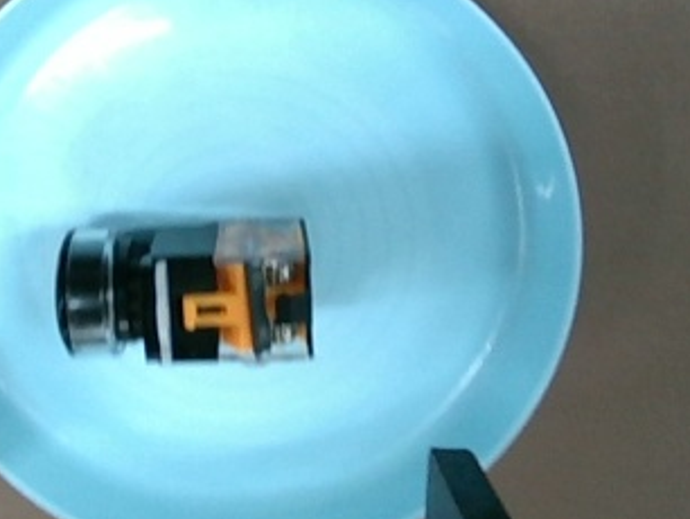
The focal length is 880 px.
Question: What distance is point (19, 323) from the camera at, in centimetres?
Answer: I'd say 24.8 centimetres.

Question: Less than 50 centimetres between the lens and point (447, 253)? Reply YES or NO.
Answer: YES

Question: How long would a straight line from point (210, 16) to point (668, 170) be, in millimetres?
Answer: Estimated: 137 millimetres.

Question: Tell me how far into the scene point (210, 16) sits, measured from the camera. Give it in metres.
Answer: It's about 0.227 metres away.

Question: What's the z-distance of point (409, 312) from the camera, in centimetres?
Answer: It's roughly 26.2 centimetres from the lens.

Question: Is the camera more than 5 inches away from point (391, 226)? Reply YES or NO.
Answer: YES

